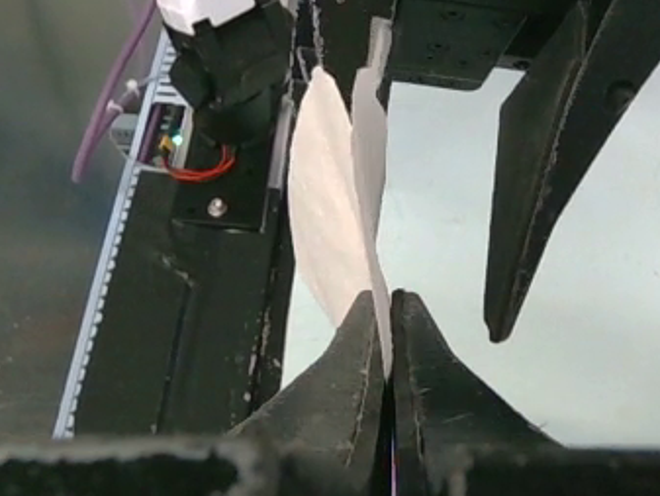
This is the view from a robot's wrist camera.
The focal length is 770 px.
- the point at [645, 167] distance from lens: 25.7 inches
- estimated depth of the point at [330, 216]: 6.6 inches
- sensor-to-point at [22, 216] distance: 24.6 inches
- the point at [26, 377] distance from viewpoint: 22.2 inches
